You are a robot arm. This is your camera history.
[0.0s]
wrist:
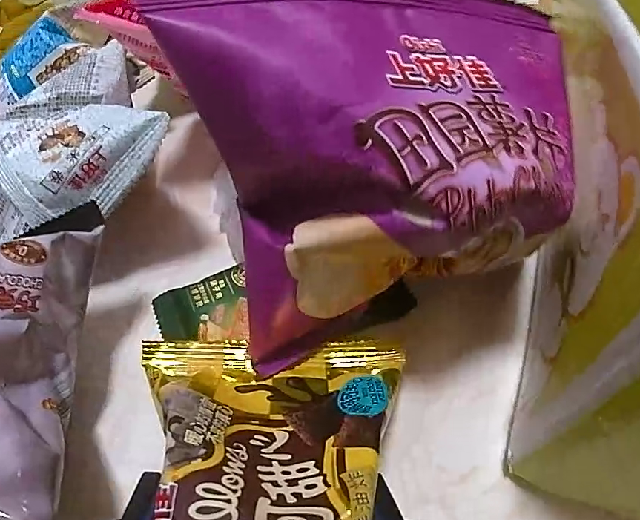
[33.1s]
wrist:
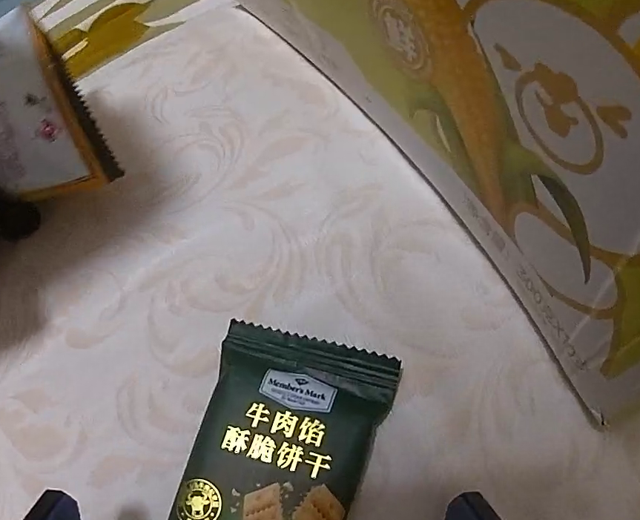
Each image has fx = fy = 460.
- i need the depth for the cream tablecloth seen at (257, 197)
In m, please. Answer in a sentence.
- The camera is separated from the cream tablecloth seen at (257, 197) by 0.167 m.
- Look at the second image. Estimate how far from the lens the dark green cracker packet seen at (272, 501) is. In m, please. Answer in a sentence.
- The dark green cracker packet seen at (272, 501) appears at a camera distance of 0.105 m.
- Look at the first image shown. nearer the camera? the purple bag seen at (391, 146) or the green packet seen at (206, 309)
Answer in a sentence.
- Between the purple bag seen at (391, 146) and the green packet seen at (206, 309), the one that comes first in depth is the purple bag.
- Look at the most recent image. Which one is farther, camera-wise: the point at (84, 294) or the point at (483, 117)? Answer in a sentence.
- Ranking the point at (84, 294) and the point at (483, 117) by depth, the farther comes out as the point at (84, 294).
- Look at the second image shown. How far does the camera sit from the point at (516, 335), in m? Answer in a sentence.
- The point at (516, 335) is at a depth of 0.131 m.
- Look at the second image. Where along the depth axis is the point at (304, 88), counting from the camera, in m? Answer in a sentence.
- The point at (304, 88) is at a depth of 0.200 m.
